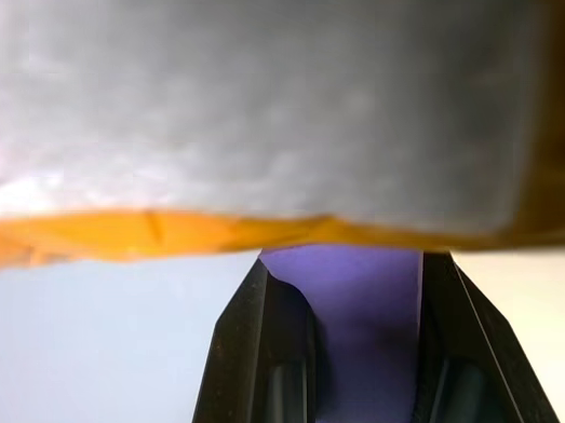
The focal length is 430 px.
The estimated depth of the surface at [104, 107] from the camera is 7 centimeters.
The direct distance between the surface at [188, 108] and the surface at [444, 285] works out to 5 centimeters.
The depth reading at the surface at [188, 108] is 7 centimeters.
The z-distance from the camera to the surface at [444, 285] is 7 centimeters.
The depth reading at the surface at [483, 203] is 7 centimeters.
